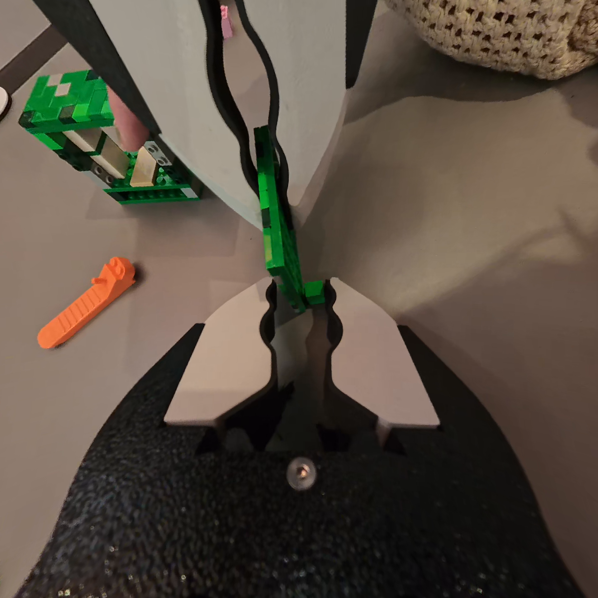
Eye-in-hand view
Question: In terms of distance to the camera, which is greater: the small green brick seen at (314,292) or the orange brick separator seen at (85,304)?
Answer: the orange brick separator

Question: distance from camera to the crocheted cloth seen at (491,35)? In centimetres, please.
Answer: about 14.5 cm

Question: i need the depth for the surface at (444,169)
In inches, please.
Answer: about 6.3 in

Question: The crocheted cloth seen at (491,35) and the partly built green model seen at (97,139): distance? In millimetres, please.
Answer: about 241 mm

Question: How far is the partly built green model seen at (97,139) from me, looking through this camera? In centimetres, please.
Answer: about 15.3 cm

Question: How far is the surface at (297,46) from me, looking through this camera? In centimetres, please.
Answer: about 6.9 cm

